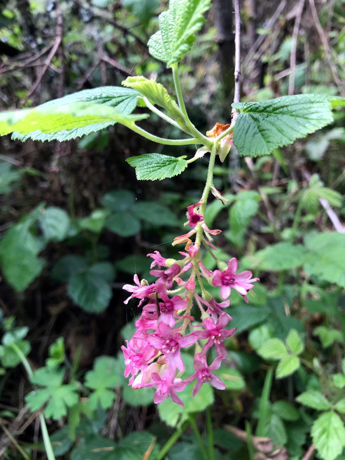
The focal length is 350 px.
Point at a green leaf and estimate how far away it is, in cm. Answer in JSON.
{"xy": [84, 96], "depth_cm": 11.7}
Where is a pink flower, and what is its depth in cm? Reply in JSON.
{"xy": [171, 345], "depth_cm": 10.0}
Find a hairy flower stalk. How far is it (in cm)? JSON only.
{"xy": [176, 309], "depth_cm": 9.9}
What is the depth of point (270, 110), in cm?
11.0
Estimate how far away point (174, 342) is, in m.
0.100
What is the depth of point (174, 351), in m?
0.100
